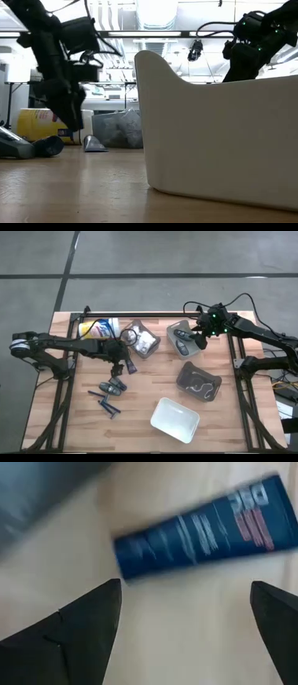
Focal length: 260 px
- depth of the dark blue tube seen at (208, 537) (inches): 6
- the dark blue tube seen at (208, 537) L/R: right
